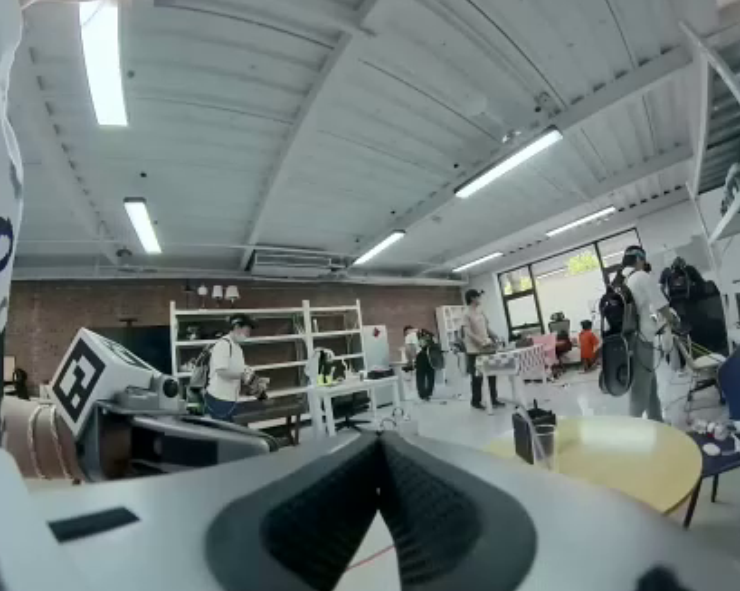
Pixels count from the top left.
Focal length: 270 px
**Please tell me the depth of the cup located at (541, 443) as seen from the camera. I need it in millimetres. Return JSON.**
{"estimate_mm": 511}

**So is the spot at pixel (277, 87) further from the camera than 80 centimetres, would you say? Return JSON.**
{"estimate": true}

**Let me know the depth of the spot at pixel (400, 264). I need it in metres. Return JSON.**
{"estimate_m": 5.460}

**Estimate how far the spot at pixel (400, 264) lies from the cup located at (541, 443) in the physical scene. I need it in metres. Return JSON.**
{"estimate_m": 5.047}

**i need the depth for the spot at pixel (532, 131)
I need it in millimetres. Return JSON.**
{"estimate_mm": 2312}

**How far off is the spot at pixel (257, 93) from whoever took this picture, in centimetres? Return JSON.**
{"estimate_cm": 169.6}

